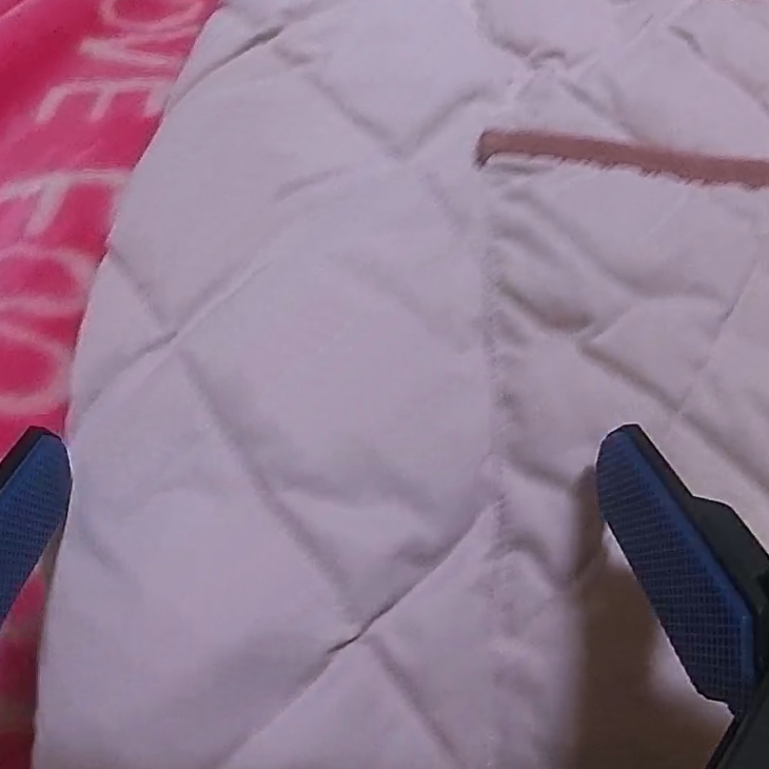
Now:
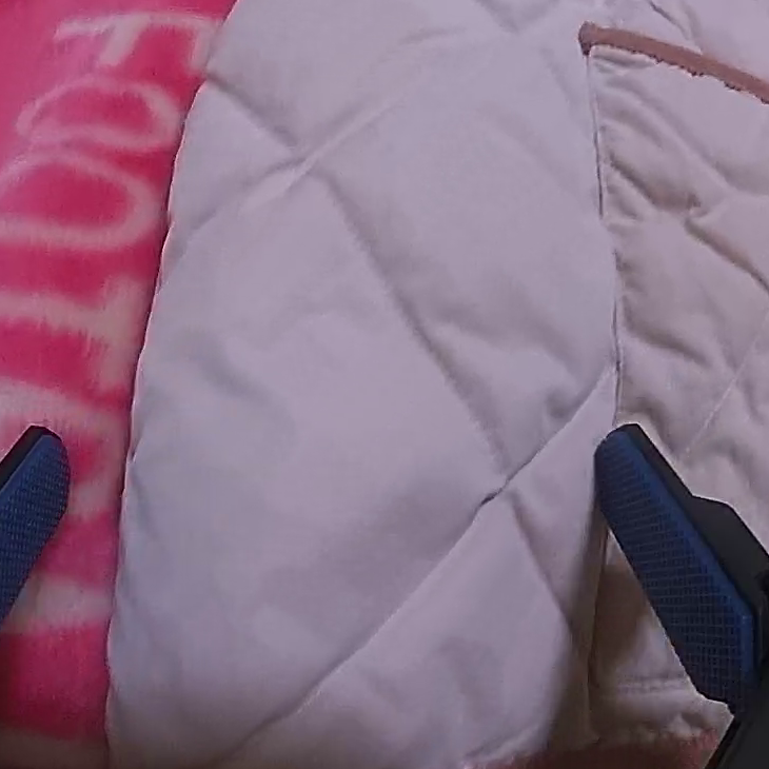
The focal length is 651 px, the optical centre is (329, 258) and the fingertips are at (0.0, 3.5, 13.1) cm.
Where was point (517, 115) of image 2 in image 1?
[390, 258]
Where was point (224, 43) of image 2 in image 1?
[123, 210]
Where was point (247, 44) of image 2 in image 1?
[137, 213]
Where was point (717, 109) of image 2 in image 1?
[623, 207]
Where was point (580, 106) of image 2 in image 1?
[470, 228]
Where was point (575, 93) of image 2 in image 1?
[464, 215]
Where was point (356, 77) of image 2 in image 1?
[228, 242]
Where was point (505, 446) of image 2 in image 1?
[354, 599]
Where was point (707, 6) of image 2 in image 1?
[634, 75]
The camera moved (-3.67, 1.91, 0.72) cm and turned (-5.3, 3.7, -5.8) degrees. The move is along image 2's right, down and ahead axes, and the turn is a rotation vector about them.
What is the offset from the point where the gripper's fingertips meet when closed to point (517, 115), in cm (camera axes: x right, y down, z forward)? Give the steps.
Match in image 1: (390, 258)
Lens distortion: small
Without the rotation = (390, 258) rotated by (5.3, -3.7, 5.8) degrees = (351, 202)
Shift in x = 351 − 517 = -166 px
Pixels from centre = 351 − 329 = 22 px
Depth = (focal length × move right − pixels from centre × move ahead) ÷ shift = (651 × (-3.67) − 22 × 0.72) ÷ (-166) = (-2389.17 − 15.84) ÷ (-166) = -2405.01 ÷ (-166) = 14.5 cm
Right of the camera ≈ 4.4 cm
Down from the camera ≈ -3.3 cm
From the fingertips = (right, down, depth) − fingertips = (4.4, -3.3, 14.5) − (0.0, 3.5, 13.1) = (4.4, -6.8, 1.4) cm
Between the fingers? no
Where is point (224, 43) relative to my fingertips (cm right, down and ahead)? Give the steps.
Match in image 1: (123, 210)
Lens distortion: small
Without the rotation = (123, 210) rotated by (5.3, -3.7, 5.8) degrees = (82, 124)
Shift in x = 82 − 224 = -142 px
Pixels from centre = 82 − 329 = -247 px
Depth = (focal length × move right − pixels from centre × move ahead) ÷ shift = (651 × (-3.67) − (-247) × 0.72) ÷ (-142) = (-2389.17 − (-177.84)) ÷ (-142) = -2211.33 ÷ (-142) = 15.6 cm
Right of the camera ≈ -2.6 cm
Down from the camera ≈ -5.4 cm
From the fingertips = (right, down, depth) − fingertips = (-2.6, -5.4, 15.6) − (0.0, 3.5, 13.1) = (-2.6, -8.9, 2.5) cm
Between the fingers? no
